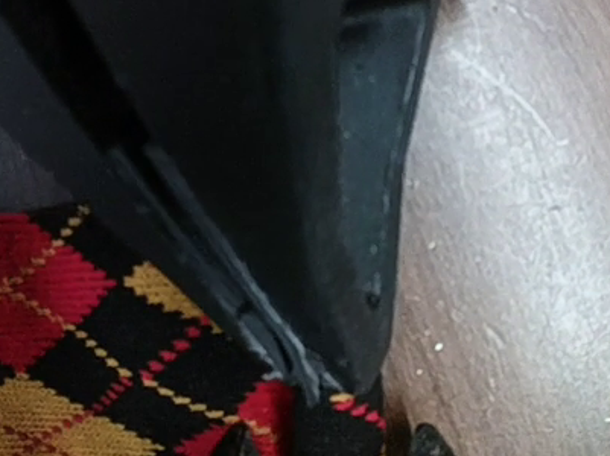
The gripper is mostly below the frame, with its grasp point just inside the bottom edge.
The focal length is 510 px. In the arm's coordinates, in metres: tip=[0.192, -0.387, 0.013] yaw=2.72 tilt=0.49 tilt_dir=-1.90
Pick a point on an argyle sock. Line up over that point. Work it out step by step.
Argyle sock: at (25, 371)
Where the gripper would land: (332, 447)
Error right in the image: about -0.066 m
Error up in the image: about 0.012 m
Image right, in the arm's axes = (cos(yaw), sin(yaw)) = (cos(2.72), sin(2.72)) = (-0.912, 0.409)
Image up, in the arm's axes = (-sin(yaw), cos(yaw)) = (-0.409, -0.912)
Move = error right * image right + error up * image up = -0.066 * (-0.912, 0.409) + 0.012 * (-0.409, -0.912) = (0.055, -0.038) m
New position = tip + move = (0.192, -0.387) + (0.055, -0.038) = (0.247, -0.425) m
Distance to move = sqrt(0.055^2 + (-0.038)^2) = 0.067 m
Lined up before the move (within 0.02 m)? 0.067 >= 0.02, so no
